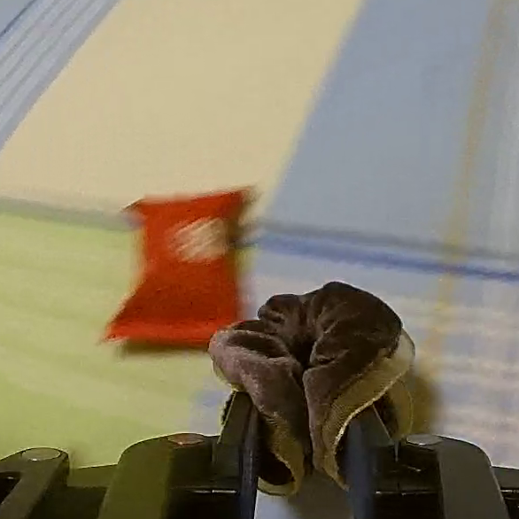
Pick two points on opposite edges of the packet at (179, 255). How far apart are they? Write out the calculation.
Actual size ~ 5.5 cm
Edges: (171, 349), (185, 195)
Size in the image = sqrt((185 - 171)**2 + (349 - 195)**2) = 155 px
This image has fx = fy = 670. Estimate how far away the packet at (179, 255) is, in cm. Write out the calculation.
Distance = focal length * actual size / size in the image = 670 * 5.5 / 155 = 23.8 cm
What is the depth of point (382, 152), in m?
0.26
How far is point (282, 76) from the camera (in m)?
0.30
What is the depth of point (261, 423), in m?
0.13
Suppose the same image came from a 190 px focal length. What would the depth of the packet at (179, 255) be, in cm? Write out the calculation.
Distance = focal length * actual size / size in the image = 190 * 5.5 / 155 = 6.7 cm
